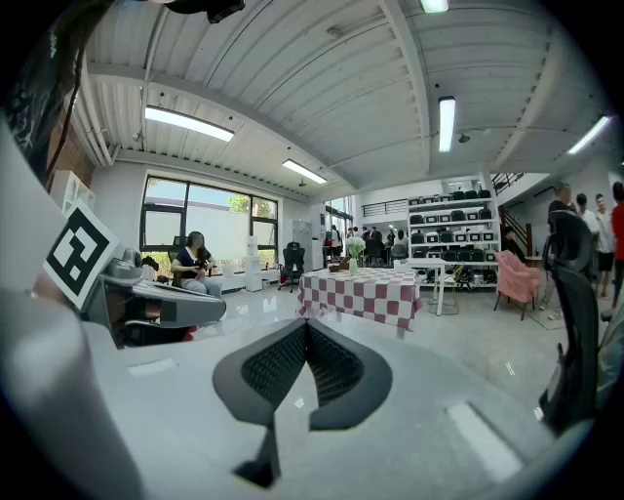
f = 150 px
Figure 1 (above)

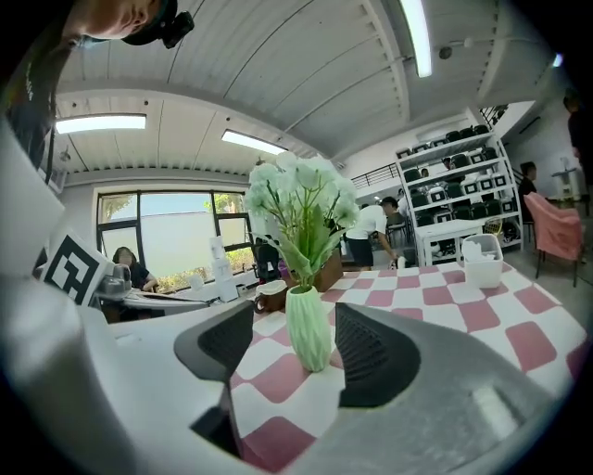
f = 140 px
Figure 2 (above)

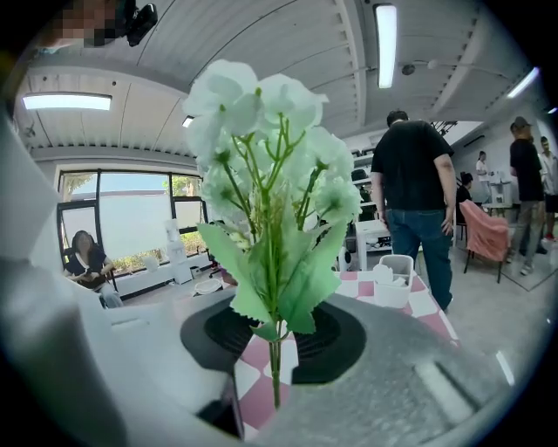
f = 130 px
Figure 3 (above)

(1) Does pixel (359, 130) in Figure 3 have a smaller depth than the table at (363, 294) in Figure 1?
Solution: No
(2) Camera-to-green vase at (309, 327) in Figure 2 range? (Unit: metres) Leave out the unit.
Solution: 0.14
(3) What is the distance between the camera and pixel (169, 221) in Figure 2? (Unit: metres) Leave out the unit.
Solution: 2.37
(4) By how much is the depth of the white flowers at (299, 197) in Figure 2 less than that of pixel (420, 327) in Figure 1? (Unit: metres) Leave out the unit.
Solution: 1.30
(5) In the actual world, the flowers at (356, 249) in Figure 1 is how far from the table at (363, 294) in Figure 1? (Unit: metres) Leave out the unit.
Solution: 0.34
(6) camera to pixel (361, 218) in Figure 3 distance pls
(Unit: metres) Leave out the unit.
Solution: 2.25
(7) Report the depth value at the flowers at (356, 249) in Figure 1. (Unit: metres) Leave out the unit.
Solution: 1.04
